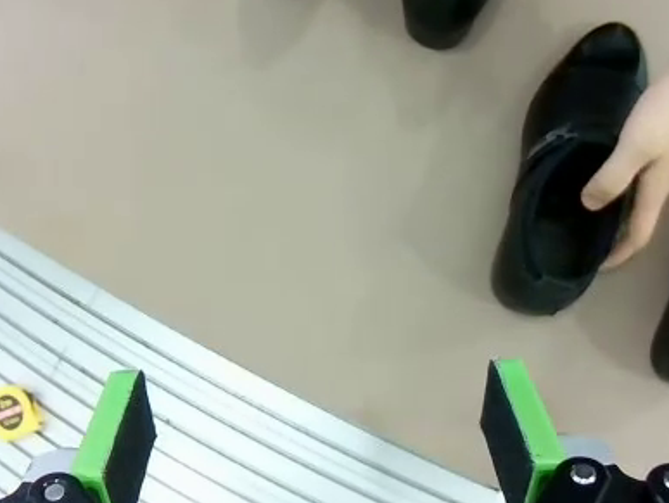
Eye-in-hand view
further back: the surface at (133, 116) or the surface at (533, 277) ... the surface at (133, 116)
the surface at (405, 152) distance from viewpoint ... 51.5 centimetres
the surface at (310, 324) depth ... 49.8 centimetres
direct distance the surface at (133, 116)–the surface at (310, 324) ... 24.0 centimetres
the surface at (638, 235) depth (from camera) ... 42.4 centimetres
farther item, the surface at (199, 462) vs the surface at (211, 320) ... the surface at (199, 462)
